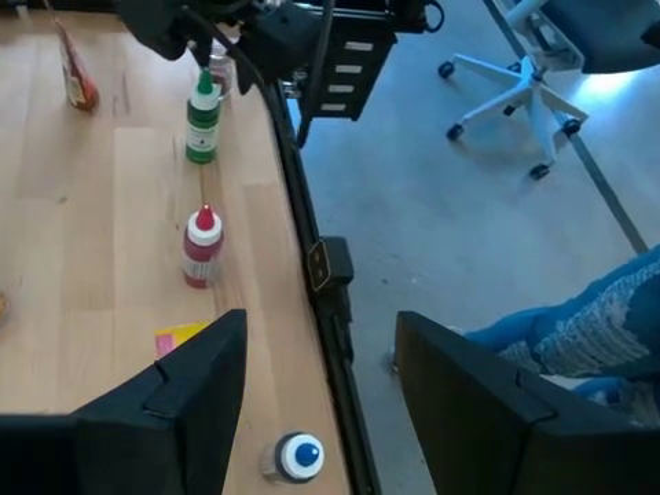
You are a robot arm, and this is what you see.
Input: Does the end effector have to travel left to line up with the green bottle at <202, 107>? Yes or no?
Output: yes
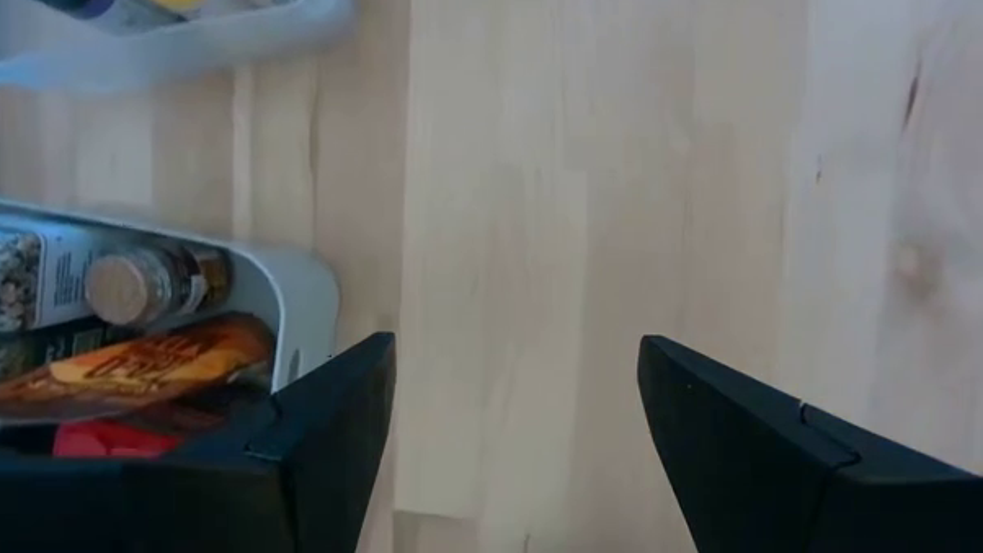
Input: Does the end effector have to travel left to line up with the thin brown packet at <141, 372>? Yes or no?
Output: yes
